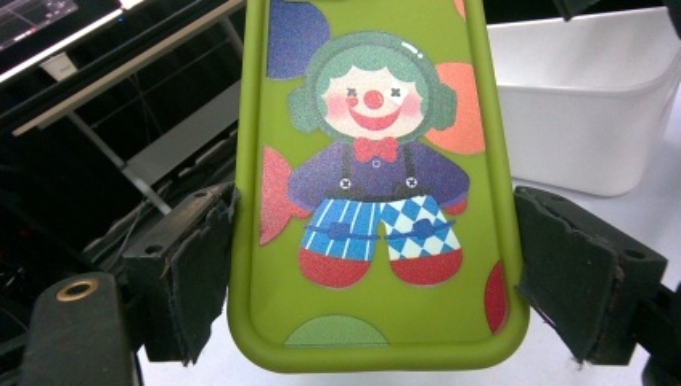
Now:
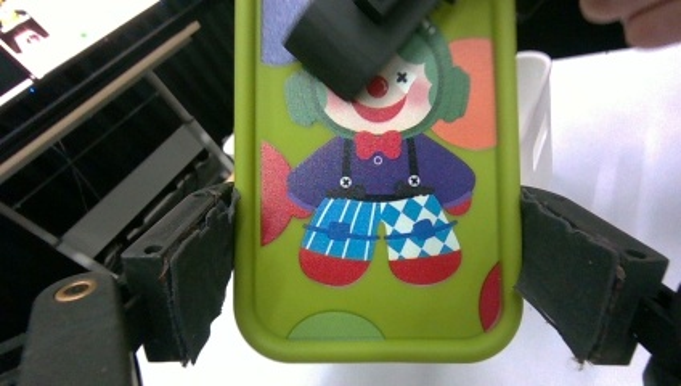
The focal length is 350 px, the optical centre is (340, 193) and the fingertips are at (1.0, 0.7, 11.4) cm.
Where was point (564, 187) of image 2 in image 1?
[674, 152]
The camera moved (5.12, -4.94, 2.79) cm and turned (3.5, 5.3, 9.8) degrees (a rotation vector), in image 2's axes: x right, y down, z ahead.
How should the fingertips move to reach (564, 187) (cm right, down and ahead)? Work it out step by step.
Match in image 1: (674, 152)
Lens distortion: small
Corrected for the turn = (674, 152) rotated by (-3.5, -5.3, -9.8) degrees = (606, 127)
Disparity in y = 127 - 187 = -60 px
Pixels from centre = 127 - 193 = -66 px
Depth = (focal length · move down - pixels from centre · move ahead) / disparity = (350 · (-4.94) - (-66) · 2.79) / (-60) = (-1729 - (-184.14)) / (-60) = -1544.86 / (-60) = 25.7 cm
Right of the camera ≈ 16.6 cm
Down from the camera ≈ -0.5 cm
Offset = (right, down, depth) - fingertips = (16.6, -0.5, 25.7) - (1.0, 0.7, 11.4) = (15.6, -1.2, 14.3) cm
If I closed now, would that point be between the fingertips? no
